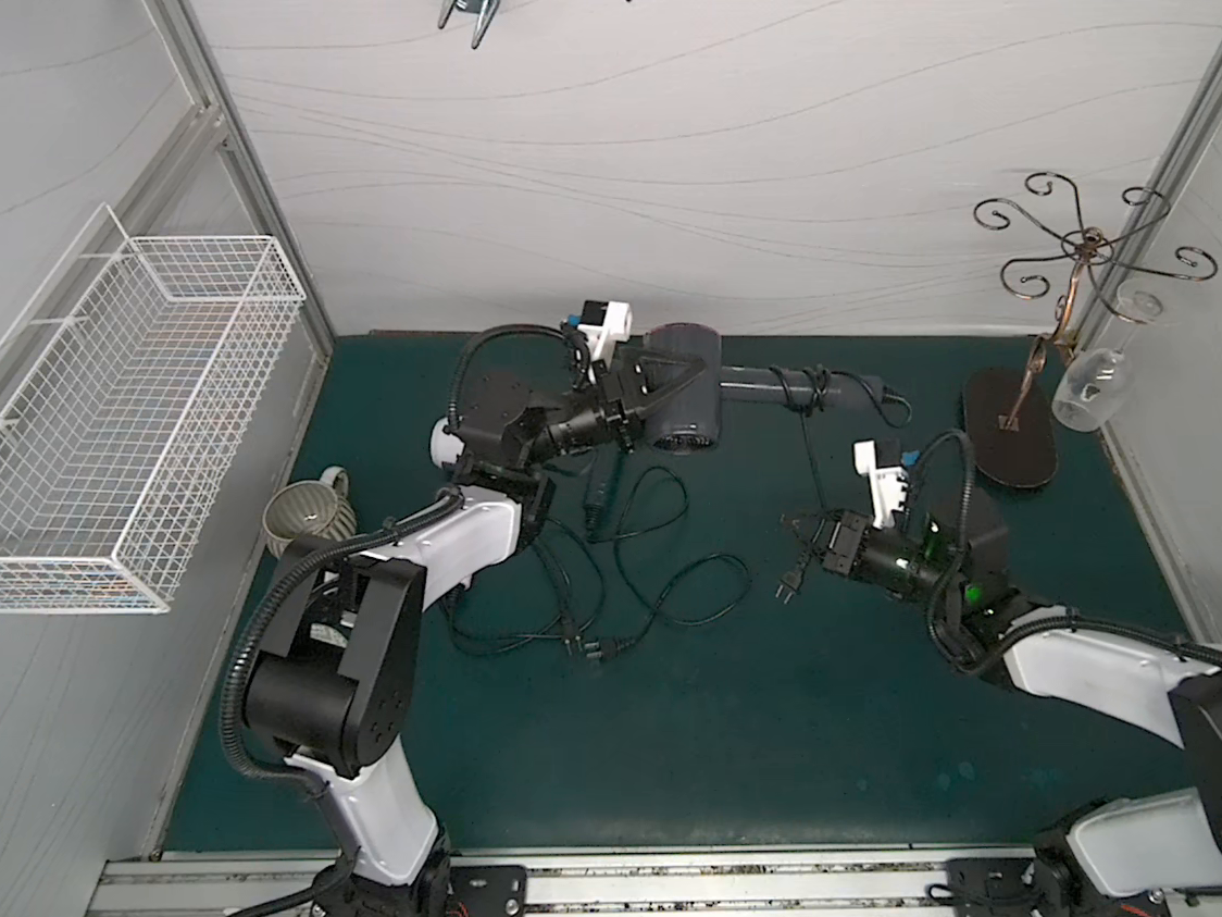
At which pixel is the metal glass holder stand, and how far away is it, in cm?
(1081, 251), 89.8 cm
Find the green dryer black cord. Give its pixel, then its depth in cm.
(748, 571), 96.9 cm
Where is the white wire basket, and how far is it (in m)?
(84, 465), 0.697 m
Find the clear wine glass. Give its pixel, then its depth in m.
(1092, 384), 0.870 m
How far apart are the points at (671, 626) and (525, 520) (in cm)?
31.8
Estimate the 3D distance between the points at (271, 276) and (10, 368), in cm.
21.6
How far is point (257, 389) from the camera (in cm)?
73.9
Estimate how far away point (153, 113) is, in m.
0.867
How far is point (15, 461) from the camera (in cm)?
63.9
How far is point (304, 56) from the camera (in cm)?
92.1
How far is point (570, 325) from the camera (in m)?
0.787
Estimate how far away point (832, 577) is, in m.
0.761
